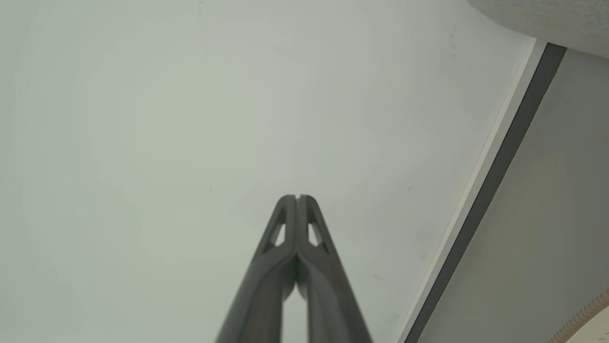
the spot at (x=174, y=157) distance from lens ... 59 centimeters.
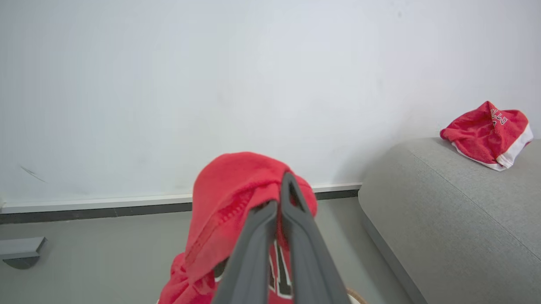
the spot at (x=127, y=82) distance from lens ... 45 centimeters.
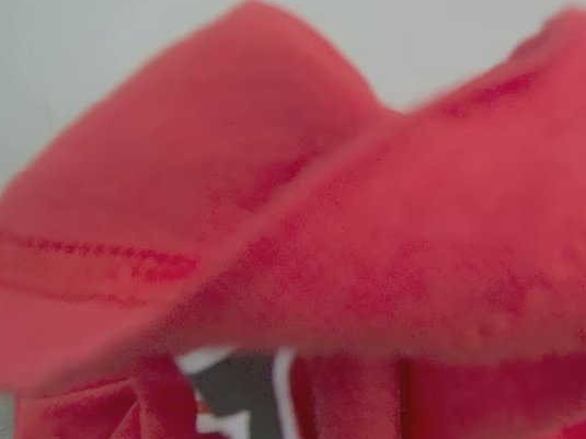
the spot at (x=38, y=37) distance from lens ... 31 centimeters.
